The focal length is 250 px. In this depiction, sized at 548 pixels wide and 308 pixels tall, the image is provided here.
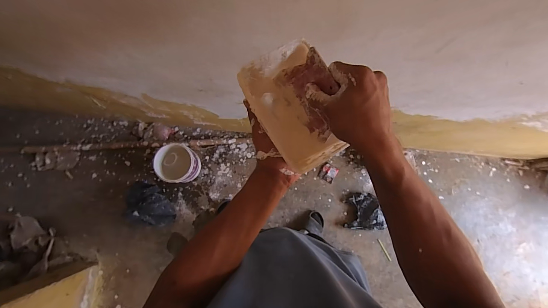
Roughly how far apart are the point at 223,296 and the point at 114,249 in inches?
48.98

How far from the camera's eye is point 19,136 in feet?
4.148

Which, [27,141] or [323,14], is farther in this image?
[27,141]

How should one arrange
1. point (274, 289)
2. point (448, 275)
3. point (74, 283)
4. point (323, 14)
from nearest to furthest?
point (448, 275) < point (274, 289) < point (323, 14) < point (74, 283)

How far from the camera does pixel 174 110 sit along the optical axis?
1085 millimetres

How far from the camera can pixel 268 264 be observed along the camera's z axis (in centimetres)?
39.7

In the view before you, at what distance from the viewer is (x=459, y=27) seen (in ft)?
1.436

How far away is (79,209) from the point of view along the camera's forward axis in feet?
4.136

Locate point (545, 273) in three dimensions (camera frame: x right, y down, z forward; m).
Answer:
(1.412, 0.623, 1.323)

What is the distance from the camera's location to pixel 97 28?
53.4cm

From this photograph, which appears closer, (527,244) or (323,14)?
(323,14)

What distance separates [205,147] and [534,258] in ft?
6.011

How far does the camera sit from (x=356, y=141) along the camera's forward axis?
29.8 centimetres

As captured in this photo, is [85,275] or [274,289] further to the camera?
[85,275]

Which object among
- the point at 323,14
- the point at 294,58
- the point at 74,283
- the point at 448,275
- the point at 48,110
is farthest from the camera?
the point at 48,110

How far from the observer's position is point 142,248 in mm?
1288

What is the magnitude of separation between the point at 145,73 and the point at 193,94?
0.173 m

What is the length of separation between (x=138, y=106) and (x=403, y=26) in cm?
100.9

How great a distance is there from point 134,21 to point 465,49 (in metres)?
0.650

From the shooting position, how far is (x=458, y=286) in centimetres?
26.8

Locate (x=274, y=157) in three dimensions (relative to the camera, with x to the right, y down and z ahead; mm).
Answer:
(1, 5, 375)

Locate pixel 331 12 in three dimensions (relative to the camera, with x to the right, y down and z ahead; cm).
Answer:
(9.8, -24.1, 43.3)

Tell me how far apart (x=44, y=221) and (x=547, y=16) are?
1.821 meters
